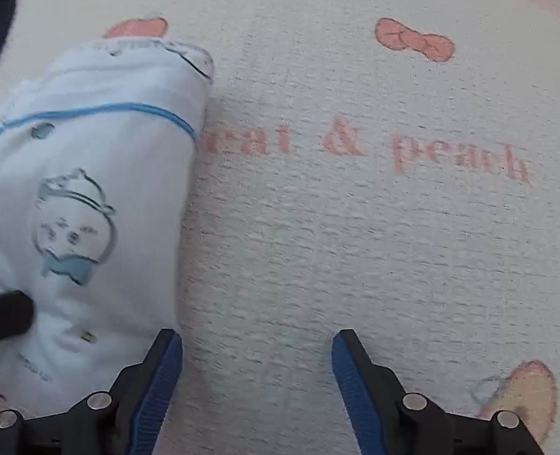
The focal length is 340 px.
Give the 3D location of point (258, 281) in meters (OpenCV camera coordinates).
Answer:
(-0.008, 0.019, 0.120)

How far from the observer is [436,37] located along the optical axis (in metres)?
0.166

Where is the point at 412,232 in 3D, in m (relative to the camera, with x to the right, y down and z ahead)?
(0.050, 0.001, 0.122)

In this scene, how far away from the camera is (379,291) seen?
0.115 metres

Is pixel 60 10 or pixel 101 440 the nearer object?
pixel 101 440

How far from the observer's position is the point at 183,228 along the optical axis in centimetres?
12.7

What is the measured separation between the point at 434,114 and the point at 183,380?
0.158 m

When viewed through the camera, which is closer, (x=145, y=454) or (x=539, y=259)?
(x=145, y=454)

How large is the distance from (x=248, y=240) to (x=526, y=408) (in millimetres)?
134

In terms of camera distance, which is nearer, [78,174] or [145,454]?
[145,454]

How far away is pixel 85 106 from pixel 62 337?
0.276ft

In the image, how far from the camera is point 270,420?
0.342ft

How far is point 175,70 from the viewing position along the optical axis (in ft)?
0.372

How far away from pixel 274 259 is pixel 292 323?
2.4 centimetres

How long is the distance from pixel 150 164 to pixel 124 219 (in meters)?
0.020

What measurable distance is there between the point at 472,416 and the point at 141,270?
5.20 inches

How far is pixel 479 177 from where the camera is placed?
0.130m

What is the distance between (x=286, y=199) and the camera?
129mm

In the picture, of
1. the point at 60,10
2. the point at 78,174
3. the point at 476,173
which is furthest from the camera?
the point at 60,10

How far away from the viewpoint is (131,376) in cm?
8.0

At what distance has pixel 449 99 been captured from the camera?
14.6cm

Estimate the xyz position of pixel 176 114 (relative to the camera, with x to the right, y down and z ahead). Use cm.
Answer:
(-3.5, -4.1, 11.0)

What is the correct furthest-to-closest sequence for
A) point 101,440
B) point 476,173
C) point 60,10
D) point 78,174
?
1. point 60,10
2. point 476,173
3. point 78,174
4. point 101,440
